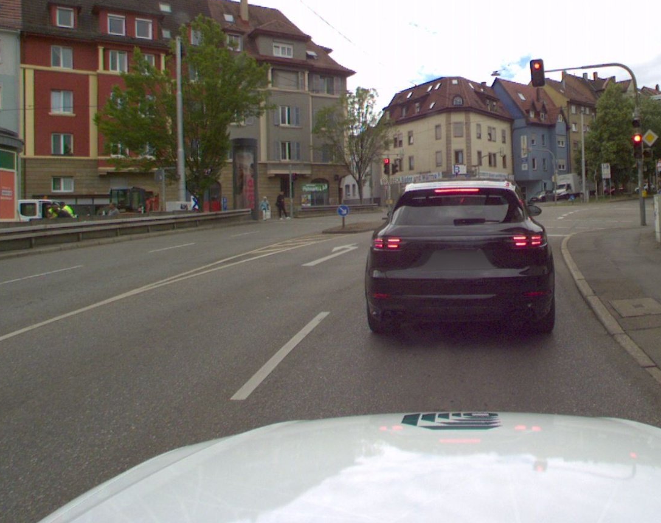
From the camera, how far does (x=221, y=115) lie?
28.8 m

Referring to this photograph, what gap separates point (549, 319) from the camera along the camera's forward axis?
5817 millimetres

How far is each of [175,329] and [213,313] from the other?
2.56 feet

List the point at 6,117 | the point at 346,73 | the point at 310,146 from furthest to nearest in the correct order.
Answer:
1. the point at 346,73
2. the point at 310,146
3. the point at 6,117

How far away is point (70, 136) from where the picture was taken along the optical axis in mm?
48542

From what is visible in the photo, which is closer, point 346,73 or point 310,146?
point 310,146

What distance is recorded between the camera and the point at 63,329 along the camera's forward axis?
7.53 metres

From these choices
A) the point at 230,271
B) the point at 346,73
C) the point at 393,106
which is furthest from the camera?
the point at 393,106

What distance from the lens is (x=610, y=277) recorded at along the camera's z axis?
8.24 metres

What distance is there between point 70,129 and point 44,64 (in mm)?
4965

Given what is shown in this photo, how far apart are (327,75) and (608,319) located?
54331 millimetres

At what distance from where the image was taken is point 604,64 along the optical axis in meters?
18.6

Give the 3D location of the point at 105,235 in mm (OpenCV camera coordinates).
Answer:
(-7362, -1028, 22080)

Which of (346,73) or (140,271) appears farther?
(346,73)

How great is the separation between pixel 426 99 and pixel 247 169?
1671 inches

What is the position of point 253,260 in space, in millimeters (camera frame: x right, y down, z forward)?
(-1526, -76, 13600)

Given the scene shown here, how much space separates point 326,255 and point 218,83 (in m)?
17.0

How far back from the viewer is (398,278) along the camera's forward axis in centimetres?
576

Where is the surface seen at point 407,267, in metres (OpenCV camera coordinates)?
(0.78, 0.05, 5.71)

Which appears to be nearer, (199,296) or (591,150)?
(199,296)

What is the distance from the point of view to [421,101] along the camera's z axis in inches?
2811

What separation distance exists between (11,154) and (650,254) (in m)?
19.5

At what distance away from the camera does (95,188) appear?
1942 inches
